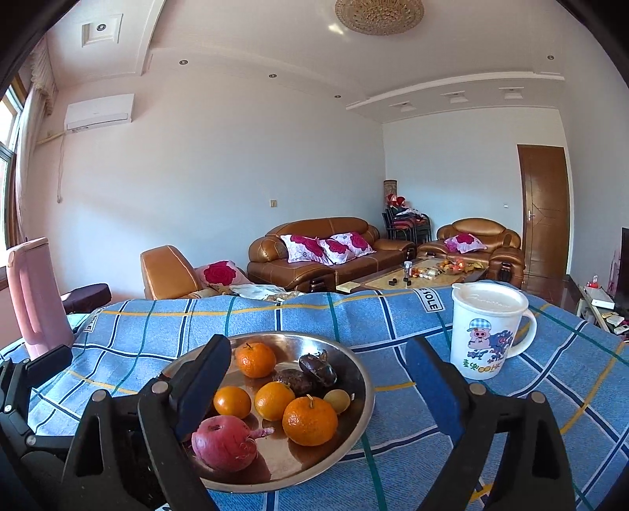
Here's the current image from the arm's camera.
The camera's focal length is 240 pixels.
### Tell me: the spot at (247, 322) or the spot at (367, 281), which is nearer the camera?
the spot at (247, 322)

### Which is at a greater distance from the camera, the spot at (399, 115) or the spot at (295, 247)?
the spot at (399, 115)

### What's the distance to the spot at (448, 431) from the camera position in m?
0.06 metres

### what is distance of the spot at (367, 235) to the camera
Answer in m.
3.52 metres

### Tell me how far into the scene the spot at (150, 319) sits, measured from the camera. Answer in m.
0.33 metres

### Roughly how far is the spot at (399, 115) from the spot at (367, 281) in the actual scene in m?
3.73 metres

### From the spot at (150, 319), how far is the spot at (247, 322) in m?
0.18 metres

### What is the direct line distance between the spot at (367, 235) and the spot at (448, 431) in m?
3.58 metres

